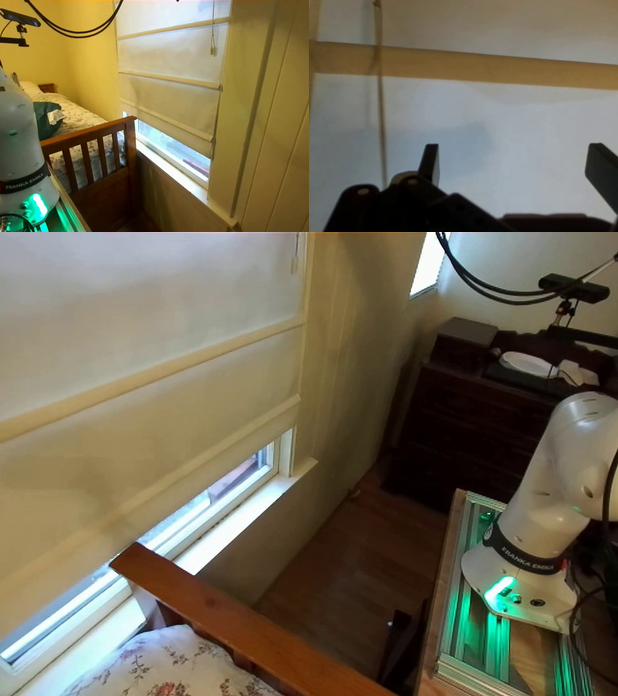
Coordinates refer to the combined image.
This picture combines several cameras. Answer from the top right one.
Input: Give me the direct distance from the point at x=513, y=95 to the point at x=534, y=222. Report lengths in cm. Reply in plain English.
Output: Roughly 15.9 centimetres in a straight line.
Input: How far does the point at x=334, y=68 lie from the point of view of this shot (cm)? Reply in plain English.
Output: The camera is 20.5 centimetres from the point at x=334, y=68.
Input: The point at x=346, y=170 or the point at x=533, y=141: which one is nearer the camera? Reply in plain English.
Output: the point at x=346, y=170
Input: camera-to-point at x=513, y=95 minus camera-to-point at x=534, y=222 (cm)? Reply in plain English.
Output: It's 14.9 centimetres deeper.
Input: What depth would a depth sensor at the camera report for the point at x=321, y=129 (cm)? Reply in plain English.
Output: The camera is 19.8 centimetres from the point at x=321, y=129.
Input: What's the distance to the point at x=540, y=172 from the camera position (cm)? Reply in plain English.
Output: It's about 23.7 centimetres away.
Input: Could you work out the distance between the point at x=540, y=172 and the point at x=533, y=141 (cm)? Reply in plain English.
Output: They're about 2.7 centimetres apart.
